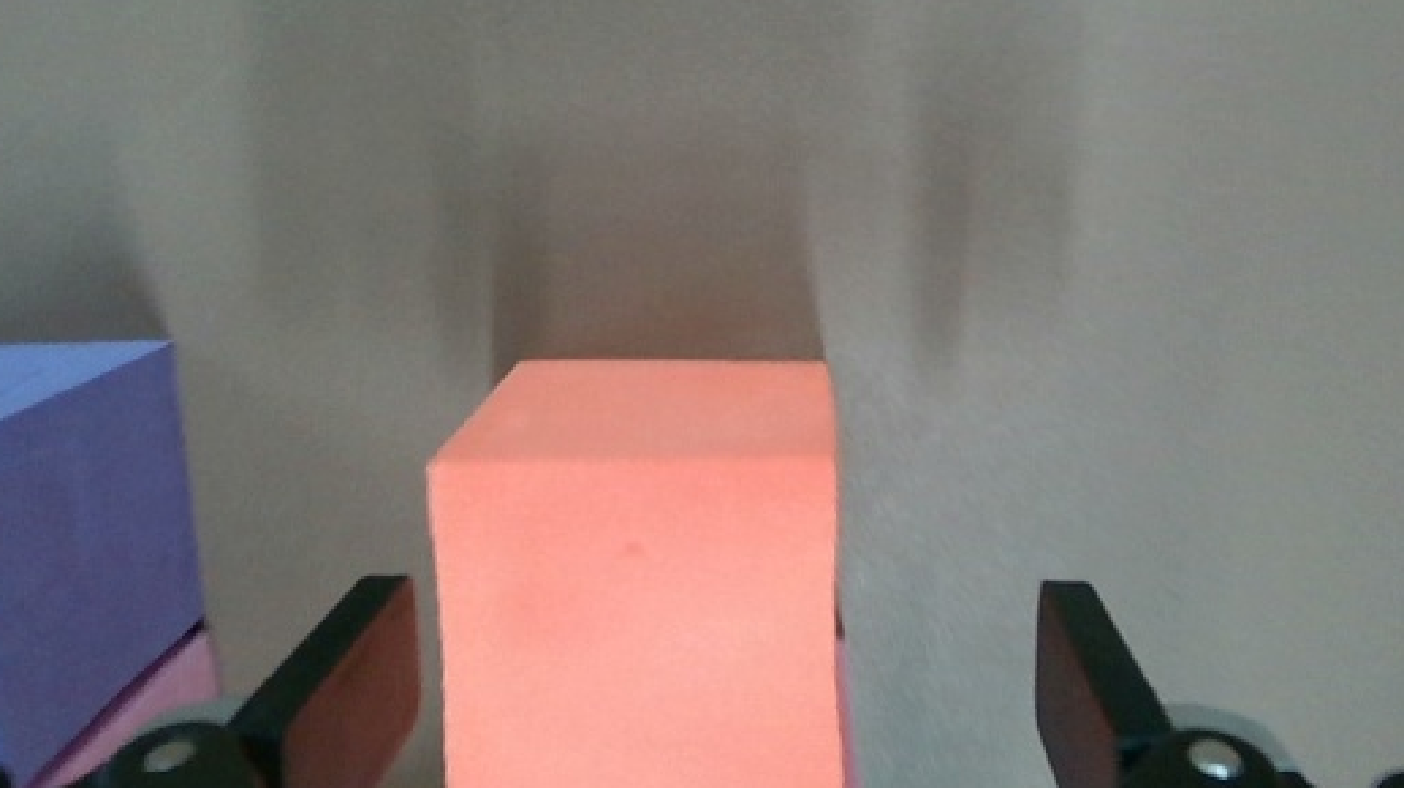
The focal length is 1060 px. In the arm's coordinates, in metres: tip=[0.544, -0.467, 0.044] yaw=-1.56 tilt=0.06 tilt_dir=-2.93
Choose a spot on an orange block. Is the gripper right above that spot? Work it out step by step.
Orange block: pixel (636, 585)
Spot straight below the gripper: (727, 641)
Gap right in the picture ≈ -0.011 m
Gap up in the picture ≈ 0.019 m
Picture right, in the arm's axes = (cos(yaw), sin(yaw)) = (cos(-1.56), sin(-1.56)) = (0.011, -1.000)
Picture up, in the arm's axes = (-sin(yaw), cos(yaw)) = (1.000, 0.011)
Move = gap right * picture right + gap up * picture up = -0.011 * (0.011, -1.000) + 0.019 * (1.000, 0.011) = (0.019, 0.011) m
New position = tip + move = (0.544, -0.467) + (0.019, 0.011) = (0.563, -0.456) m
Distance to move = sqrt(0.019^2 + 0.011^2) = 0.022 m
Lined up (within 0.02 m)? 0.022 >= 0.02, so no
